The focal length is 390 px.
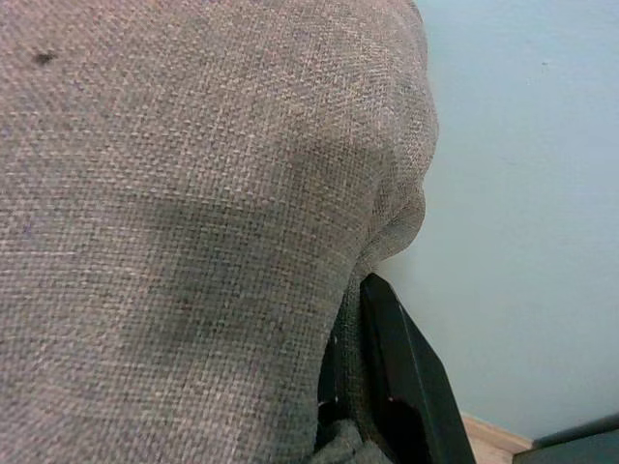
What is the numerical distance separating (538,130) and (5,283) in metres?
0.304

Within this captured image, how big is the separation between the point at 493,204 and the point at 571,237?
0.226ft

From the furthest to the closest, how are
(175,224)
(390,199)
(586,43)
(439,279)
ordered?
(439,279) > (586,43) > (390,199) > (175,224)

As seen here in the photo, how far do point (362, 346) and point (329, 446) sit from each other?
21 millimetres

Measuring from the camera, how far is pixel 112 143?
61 millimetres

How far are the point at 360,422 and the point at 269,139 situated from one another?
5.1 centimetres

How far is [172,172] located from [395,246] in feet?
0.229

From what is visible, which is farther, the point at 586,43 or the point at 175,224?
the point at 586,43

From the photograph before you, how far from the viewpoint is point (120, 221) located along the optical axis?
6.0cm

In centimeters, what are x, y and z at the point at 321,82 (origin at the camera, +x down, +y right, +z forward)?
(-2.5, 0.2, 6.8)

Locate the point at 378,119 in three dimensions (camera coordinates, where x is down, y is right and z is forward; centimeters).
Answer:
(-2.0, 1.3, 7.2)

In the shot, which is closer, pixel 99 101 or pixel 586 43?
pixel 99 101

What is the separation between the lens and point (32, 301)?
58 millimetres

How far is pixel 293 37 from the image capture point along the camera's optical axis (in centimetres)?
6.9

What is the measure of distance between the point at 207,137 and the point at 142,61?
1.7 cm

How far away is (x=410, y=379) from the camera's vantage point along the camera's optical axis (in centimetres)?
6.9

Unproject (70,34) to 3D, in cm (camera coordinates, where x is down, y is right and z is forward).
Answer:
(-3.1, -3.9, 6.4)

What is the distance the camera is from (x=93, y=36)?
0.209 ft

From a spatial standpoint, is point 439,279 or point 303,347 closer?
point 303,347

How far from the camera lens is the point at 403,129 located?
0.257 feet

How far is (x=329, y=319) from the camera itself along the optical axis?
6.6 centimetres

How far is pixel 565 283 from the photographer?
37.1 centimetres

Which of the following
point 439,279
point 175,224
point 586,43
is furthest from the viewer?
point 439,279
